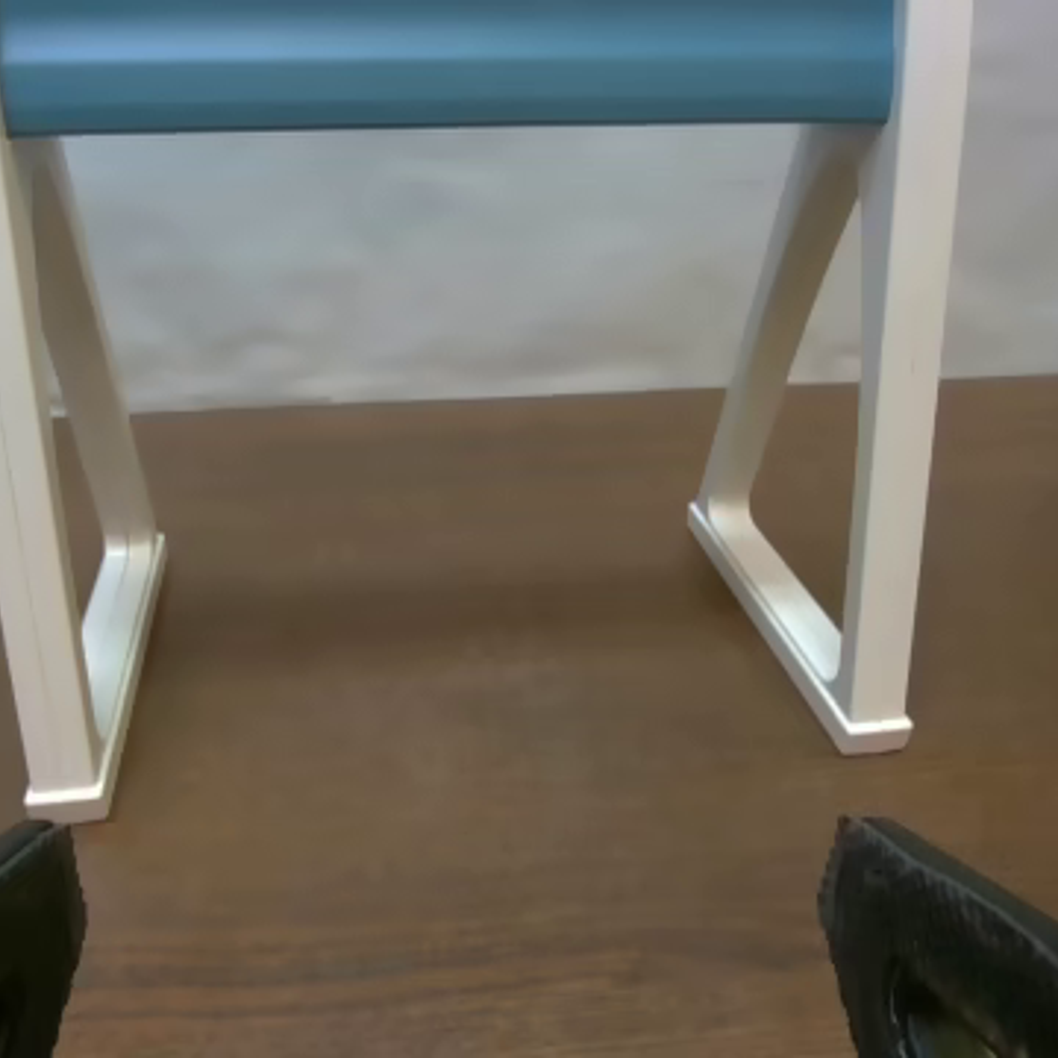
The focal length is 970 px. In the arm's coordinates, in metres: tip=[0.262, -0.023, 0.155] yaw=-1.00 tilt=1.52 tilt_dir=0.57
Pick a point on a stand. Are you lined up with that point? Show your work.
Stand: pixel (445, 60)
Going straight down, the gripper lands: below the image
Gap right in the image ≈ -0.008 m
Gap up in the image ≈ 0.236 m
Image right, in the arm's axes = (cos(yaw), sin(yaw)) = (cos(-1.00), sin(-1.00)) = (0.540, -0.841)
Image up, in the arm's axes = (-sin(yaw), cos(yaw)) = (0.841, 0.540)
Move = gap right × image right + gap up × image up = -0.008 × (0.540, -0.841) + 0.236 × (0.841, 0.540) = (0.194, 0.134) m
New position = tip + move = (0.262, -0.023) + (0.194, 0.134) = (0.456, 0.111) m
Distance to move = √(0.194² + 0.134²) = 0.236 m
Lined up (within 0.02 m)? 0.236 ≥ 0.02, so no
